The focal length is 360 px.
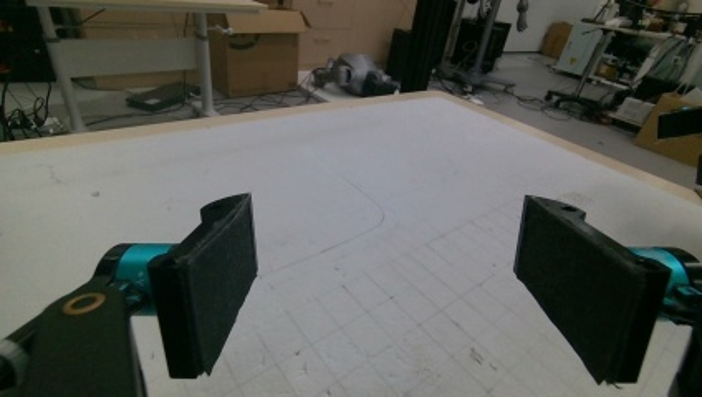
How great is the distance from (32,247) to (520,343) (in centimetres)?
29.8

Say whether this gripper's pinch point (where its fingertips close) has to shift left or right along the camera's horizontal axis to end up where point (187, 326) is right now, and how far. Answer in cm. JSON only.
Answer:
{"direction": "left", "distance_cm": 4.0}

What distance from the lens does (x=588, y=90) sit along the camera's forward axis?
11.717 ft

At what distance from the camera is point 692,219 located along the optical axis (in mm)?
364

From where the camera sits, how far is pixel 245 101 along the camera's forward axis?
2.29 metres

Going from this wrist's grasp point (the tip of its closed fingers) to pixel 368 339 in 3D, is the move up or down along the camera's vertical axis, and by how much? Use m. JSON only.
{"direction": "down", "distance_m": 0.070}

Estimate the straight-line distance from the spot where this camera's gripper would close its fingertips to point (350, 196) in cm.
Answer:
20.1

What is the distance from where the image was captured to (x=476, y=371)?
0.614 ft

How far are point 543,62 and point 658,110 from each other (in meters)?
2.66

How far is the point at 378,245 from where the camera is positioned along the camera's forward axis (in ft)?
0.86

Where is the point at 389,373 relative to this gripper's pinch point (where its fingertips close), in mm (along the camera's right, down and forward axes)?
(10, 81, 67)

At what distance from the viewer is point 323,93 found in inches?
99.09

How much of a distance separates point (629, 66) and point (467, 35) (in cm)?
153.1

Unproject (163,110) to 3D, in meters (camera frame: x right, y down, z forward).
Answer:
(-1.045, -0.492, 1.985)

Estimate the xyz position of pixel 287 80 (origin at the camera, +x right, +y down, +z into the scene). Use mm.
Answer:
(-444, -821, 2489)

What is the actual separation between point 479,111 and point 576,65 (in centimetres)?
430.0

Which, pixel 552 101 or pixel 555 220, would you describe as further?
pixel 552 101

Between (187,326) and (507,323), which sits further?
(507,323)

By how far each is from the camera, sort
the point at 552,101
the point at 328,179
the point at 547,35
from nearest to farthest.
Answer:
the point at 328,179
the point at 552,101
the point at 547,35

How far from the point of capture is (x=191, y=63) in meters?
1.77

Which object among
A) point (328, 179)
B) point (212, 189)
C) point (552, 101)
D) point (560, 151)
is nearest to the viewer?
point (212, 189)

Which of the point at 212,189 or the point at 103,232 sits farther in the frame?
the point at 212,189

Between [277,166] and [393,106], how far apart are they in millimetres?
260

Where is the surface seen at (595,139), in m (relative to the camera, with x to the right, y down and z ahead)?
(1.789, -0.431, 2.618)

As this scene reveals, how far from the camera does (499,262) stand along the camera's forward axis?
265 millimetres

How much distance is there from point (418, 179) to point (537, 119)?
2884 mm

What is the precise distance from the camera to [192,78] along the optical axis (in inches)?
86.35
